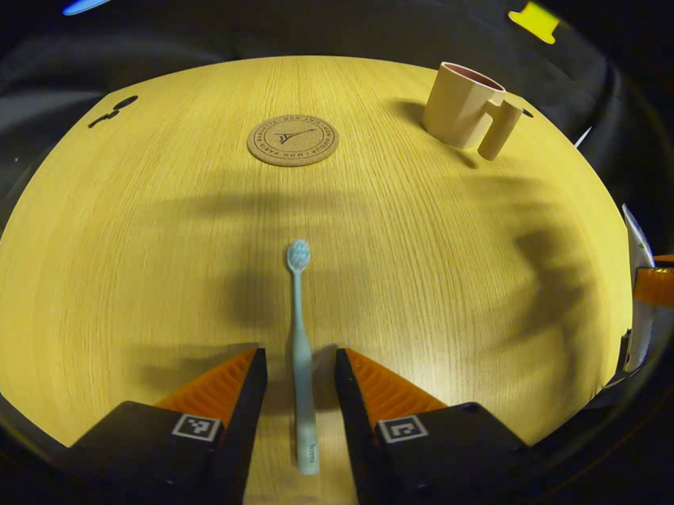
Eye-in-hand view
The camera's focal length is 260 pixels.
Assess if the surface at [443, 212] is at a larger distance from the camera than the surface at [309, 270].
yep

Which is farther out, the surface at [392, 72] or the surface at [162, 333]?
the surface at [392, 72]

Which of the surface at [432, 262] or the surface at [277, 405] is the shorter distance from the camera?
the surface at [277, 405]

